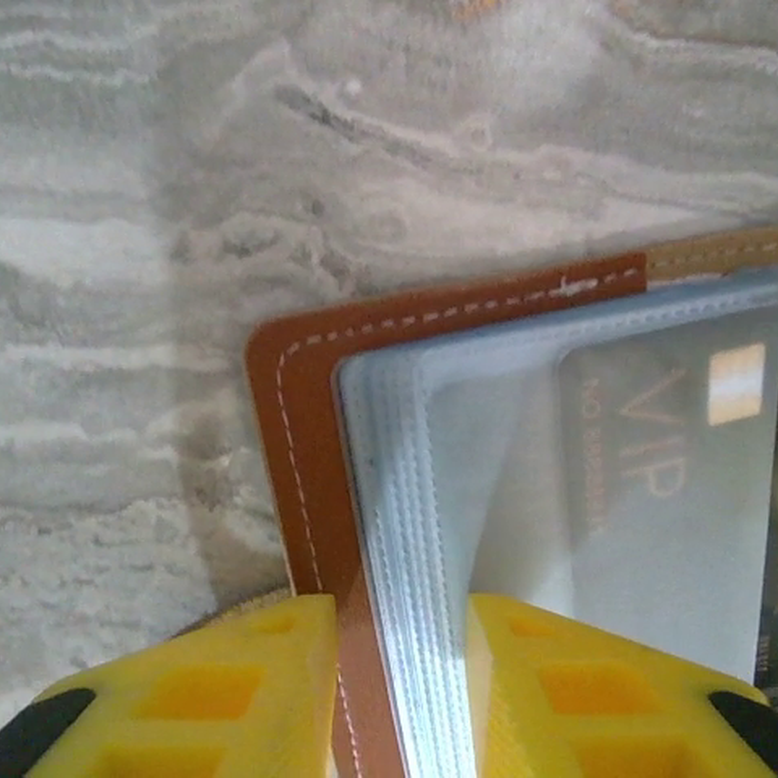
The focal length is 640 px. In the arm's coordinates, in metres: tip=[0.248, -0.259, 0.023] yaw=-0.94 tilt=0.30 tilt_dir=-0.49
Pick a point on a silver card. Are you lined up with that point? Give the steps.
Silver card: pixel (652, 470)
Where the gripper would land: (398, 622)
Gap right in the picture ≈ 0.037 m
Gap up in the picture ≈ 0.023 m
Picture right, in the arm's axes = (cos(yaw), sin(yaw)) = (cos(-0.94), sin(-0.94)) = (0.590, -0.808)
Picture up, in the arm's axes = (-sin(yaw), cos(yaw)) = (0.808, 0.590)
Move = gap right × picture right + gap up × picture up = 0.037 × (0.590, -0.808) + 0.023 × (0.808, 0.590) = (0.040, -0.016) m
Target = tip + move = (0.248, -0.259) + (0.040, -0.016) = (0.288, -0.275) m
Length of the move = √(0.040² + (-0.016)²) = 0.043 m
Lined up (within 0.02 m)? 0.043 ≥ 0.02, so no
